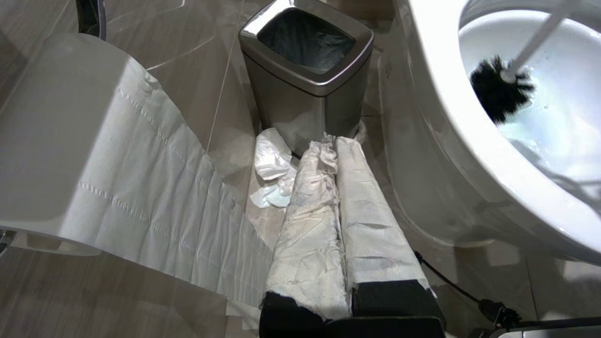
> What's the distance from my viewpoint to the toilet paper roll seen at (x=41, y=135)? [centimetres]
Around 15.2 cm.
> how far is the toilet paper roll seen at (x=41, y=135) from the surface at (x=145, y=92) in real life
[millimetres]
I'd say 59 mm.
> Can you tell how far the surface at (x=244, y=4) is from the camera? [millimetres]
700 mm from the camera.
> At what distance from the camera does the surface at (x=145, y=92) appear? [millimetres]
Around 195 mm.
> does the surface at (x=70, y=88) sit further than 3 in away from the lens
yes
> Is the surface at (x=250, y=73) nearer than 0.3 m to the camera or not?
no
